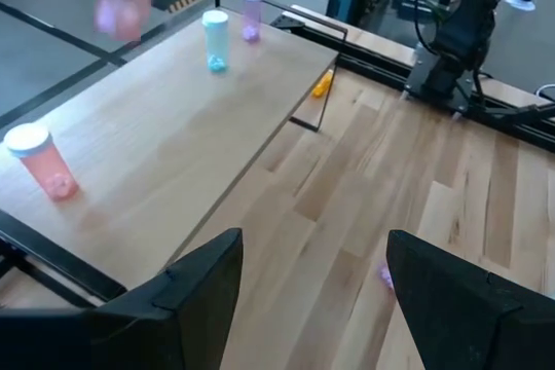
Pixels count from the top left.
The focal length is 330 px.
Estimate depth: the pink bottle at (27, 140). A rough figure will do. approximately 23cm
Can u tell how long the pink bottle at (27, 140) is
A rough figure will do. approximately 7cm
